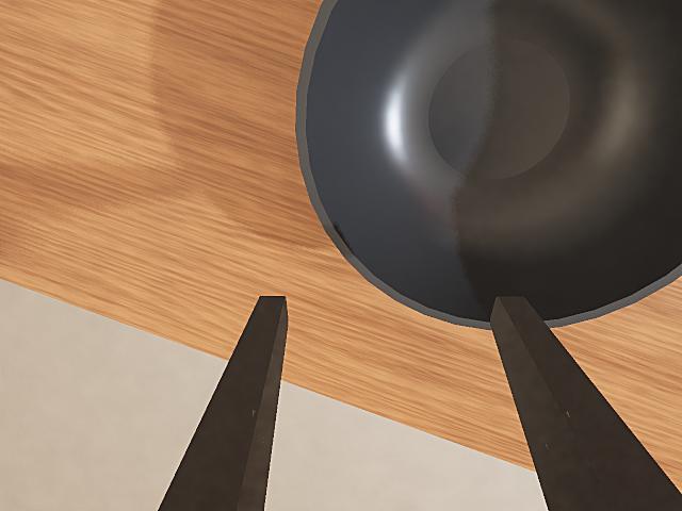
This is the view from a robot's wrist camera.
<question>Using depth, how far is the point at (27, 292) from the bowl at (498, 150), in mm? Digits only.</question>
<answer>1392</answer>
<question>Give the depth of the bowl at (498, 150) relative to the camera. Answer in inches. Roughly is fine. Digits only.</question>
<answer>6</answer>
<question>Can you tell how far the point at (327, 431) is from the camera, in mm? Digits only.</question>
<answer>1214</answer>
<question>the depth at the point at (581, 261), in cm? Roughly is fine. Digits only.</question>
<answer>14</answer>
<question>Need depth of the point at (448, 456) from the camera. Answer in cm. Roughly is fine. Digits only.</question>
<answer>117</answer>
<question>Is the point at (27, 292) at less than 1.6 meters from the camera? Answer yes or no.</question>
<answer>Yes.</answer>
